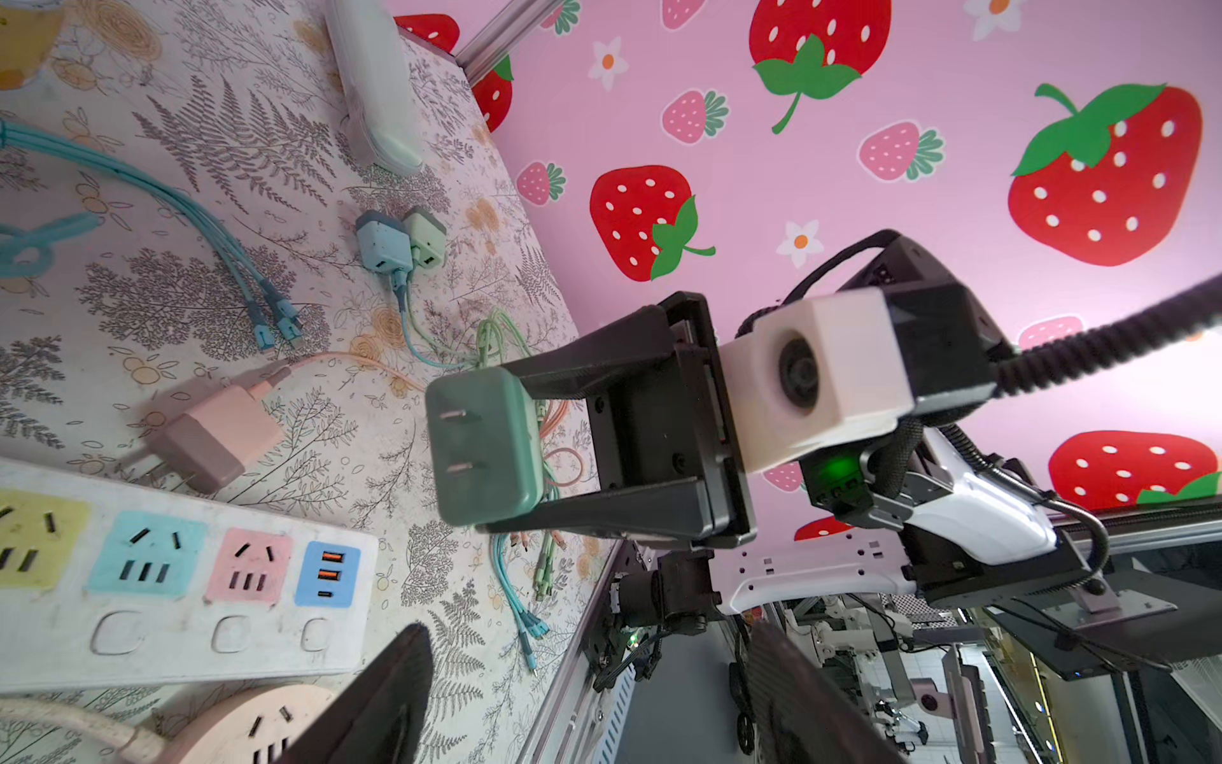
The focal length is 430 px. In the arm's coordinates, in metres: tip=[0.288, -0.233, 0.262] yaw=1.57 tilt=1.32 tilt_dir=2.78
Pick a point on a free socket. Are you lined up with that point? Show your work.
Free socket: pixel (249, 565)
Going straight down, the gripper lands at: (161, 716)
Offset right in the image ≈ -0.001 m
Offset up in the image ≈ 0.062 m
Image right, in the arm's axes = (cos(yaw), sin(yaw)) = (cos(1.57), sin(1.57)) = (0.001, 1.000)
Image up, in the arm's axes = (-sin(yaw), cos(yaw)) = (-1.000, 0.001)
Move = offset right × image right + offset up × image up = -0.001 × (0.001, 1.000) + 0.062 × (-1.000, 0.001) = (-0.062, -0.001) m
Goal = tip + move = (0.288, -0.233) + (-0.062, -0.001) = (0.226, -0.234) m
Length of the move = √((-0.062)² + (-0.001)²) = 0.062 m
Lined up (within 0.02 m)? 0.062 ≥ 0.02, so no
